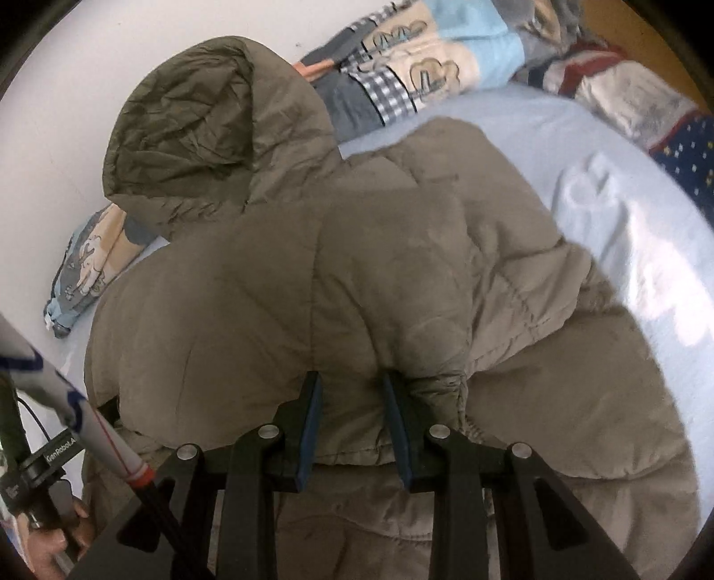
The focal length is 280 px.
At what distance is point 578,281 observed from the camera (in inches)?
4.11

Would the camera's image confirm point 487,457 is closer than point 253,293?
Yes

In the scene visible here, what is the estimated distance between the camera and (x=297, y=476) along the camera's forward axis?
0.063m

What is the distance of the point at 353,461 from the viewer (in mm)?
103

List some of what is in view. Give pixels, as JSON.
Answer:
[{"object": "dark blue starred cover", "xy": [687, 156]}]

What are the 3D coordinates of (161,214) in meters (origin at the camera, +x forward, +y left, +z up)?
(0.281, 0.254, 0.123)

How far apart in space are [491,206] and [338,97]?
0.318 m

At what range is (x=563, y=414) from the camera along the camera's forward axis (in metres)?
0.083

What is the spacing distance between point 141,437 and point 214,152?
1.058ft

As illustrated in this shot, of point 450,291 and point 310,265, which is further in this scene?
point 310,265

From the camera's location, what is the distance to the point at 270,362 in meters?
0.118

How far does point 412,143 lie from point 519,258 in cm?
12.6

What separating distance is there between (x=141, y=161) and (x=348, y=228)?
31.9 centimetres

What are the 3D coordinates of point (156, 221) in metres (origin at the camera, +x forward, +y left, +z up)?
(0.290, 0.268, 0.117)

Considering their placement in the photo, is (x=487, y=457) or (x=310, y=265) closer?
(x=487, y=457)

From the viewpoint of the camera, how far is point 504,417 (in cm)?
9.5

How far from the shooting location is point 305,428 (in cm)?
8.1

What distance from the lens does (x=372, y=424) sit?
10.5 cm
